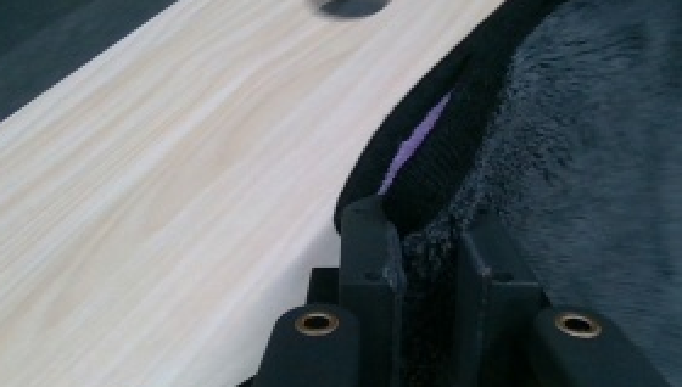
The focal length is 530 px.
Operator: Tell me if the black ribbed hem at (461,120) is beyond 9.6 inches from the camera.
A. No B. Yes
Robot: A
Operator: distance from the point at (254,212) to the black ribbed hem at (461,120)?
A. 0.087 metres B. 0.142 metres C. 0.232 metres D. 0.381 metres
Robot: B
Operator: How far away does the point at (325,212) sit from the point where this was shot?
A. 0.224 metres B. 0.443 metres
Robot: A
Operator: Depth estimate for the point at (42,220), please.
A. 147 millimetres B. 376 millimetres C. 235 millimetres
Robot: C
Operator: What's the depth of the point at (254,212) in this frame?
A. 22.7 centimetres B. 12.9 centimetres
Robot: A
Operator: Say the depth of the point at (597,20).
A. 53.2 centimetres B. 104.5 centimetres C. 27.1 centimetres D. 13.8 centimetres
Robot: D
